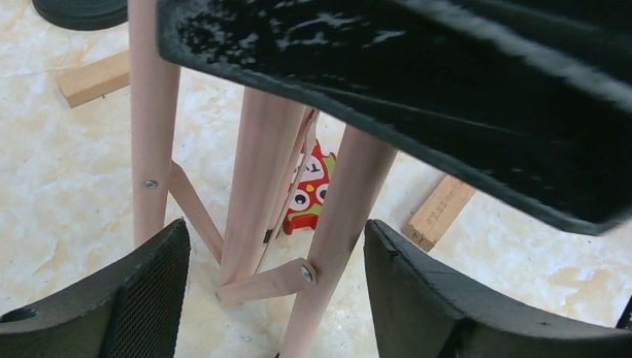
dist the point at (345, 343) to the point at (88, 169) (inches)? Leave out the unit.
8.8
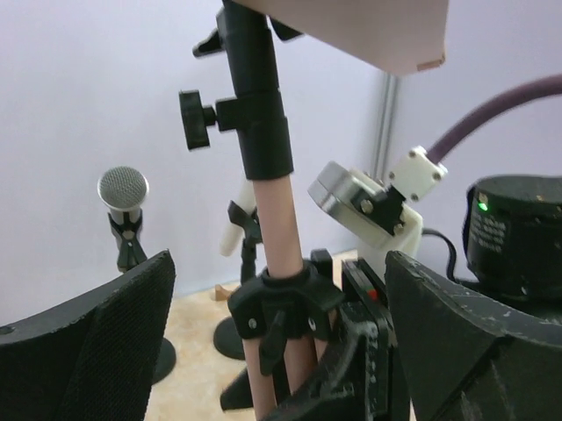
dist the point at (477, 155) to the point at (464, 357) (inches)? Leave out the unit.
32.8
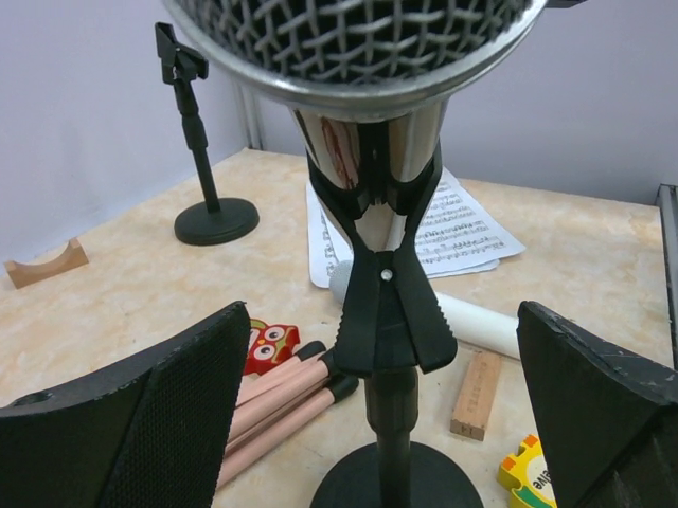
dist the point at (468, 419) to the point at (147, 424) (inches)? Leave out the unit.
11.0
